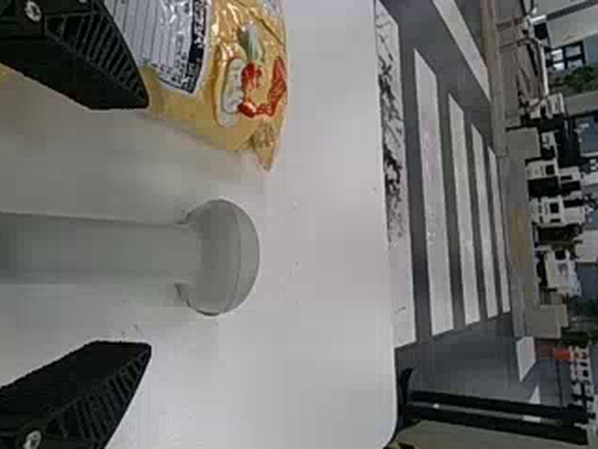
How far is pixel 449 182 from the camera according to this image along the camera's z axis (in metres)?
3.68

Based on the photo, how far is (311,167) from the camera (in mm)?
418

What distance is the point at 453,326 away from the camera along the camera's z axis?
3.35 metres

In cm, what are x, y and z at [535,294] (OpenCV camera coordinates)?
(387.5, 115.2, 661.3)

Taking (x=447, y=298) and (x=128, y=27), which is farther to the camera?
(x=447, y=298)

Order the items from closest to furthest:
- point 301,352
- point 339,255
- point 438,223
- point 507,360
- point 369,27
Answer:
1. point 301,352
2. point 339,255
3. point 369,27
4. point 438,223
5. point 507,360

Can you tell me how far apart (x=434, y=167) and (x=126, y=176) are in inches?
133.09

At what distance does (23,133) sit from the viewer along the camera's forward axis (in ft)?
0.67

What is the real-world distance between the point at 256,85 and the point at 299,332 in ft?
0.73

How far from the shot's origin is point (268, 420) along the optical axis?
13.02 inches

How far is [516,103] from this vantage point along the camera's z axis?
22.926 feet

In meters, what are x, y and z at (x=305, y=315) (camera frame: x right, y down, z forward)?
(0.006, 0.086, 0.384)

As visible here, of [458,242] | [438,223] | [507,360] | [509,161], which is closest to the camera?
[438,223]

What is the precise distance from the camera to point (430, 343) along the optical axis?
286.3 cm

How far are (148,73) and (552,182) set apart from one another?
934.1 cm

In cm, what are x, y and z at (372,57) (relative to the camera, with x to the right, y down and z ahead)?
(10.6, -24.1, 58.1)

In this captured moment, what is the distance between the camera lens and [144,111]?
260 millimetres

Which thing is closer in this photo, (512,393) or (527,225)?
(512,393)

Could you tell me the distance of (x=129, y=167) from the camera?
0.25m

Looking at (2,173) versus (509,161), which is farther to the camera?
(509,161)

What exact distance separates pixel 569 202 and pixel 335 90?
379.65 inches

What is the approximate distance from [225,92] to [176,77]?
38mm

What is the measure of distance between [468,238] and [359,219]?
3900mm
